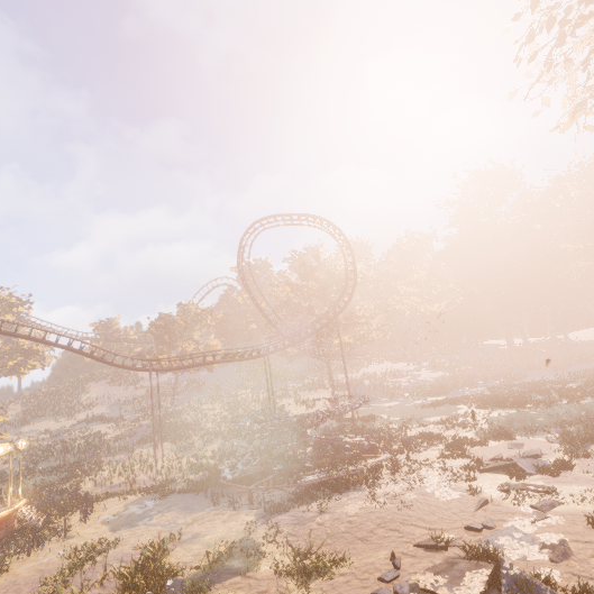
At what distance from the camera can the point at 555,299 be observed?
63.3m

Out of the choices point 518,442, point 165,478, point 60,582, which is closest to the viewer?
point 60,582

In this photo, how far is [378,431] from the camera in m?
31.1

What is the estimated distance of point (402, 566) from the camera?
11.7m

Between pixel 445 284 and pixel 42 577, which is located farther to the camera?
pixel 445 284

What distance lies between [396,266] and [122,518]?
2582 inches

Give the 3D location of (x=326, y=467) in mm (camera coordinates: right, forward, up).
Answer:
(1783, 21117, -10106)

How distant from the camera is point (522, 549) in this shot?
11.2m

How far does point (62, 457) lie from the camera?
3629 cm

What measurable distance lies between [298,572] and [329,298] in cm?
3618

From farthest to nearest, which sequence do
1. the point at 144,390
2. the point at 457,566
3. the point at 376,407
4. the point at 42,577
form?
the point at 144,390
the point at 376,407
the point at 42,577
the point at 457,566

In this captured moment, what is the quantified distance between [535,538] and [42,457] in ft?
149

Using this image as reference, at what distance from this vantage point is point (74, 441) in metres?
44.5

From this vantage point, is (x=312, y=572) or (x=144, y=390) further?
(x=144, y=390)

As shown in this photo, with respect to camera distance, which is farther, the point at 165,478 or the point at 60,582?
the point at 165,478

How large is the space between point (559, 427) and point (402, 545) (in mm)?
18519

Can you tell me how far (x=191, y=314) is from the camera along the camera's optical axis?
5379 cm

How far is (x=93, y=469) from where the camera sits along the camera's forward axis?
3476 centimetres

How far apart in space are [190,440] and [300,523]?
27.4 metres

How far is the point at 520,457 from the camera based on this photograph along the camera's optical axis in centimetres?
1918

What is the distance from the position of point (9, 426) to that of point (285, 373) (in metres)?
42.7

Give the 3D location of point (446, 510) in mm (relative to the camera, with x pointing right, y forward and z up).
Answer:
(6470, 15142, -9220)

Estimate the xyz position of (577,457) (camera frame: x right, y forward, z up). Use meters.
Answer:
(14.88, 18.21, -8.53)
